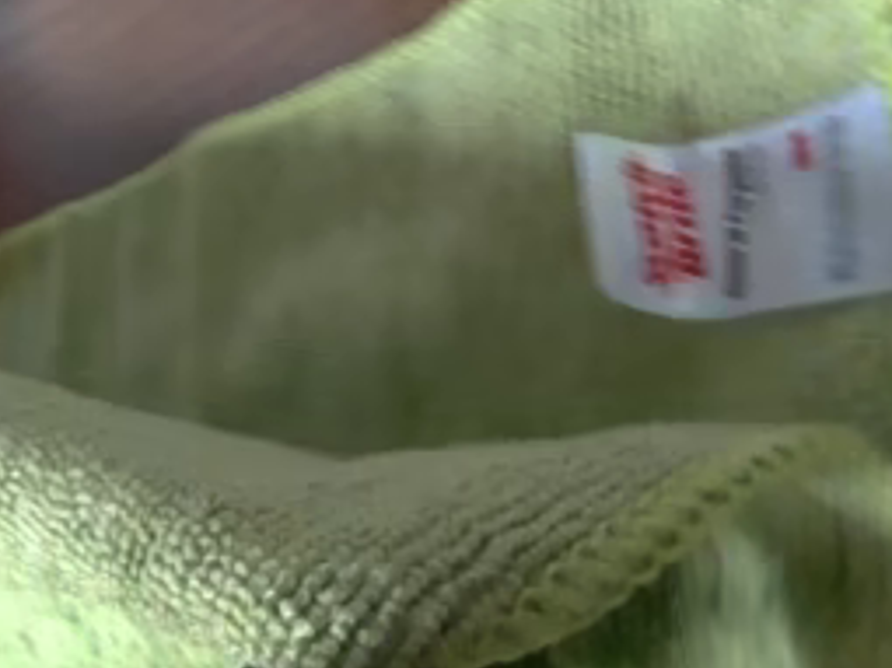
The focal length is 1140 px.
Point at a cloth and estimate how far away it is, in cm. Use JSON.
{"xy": [323, 400], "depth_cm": 18.9}
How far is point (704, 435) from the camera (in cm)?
11.9
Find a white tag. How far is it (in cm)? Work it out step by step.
Position in the image: (750, 222)
Endpoints: (734, 135), (764, 311)
Size in the image = √((764 − 734)² + (311 − 135)²) = 179 px
Real size ≈ 2.0 cm
Distance from the camera = focal length × real size ÷ size in the image = 1140 × 2.0 ÷ 179 = 12.7 cm
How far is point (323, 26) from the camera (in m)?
0.211
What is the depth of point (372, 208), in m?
0.186
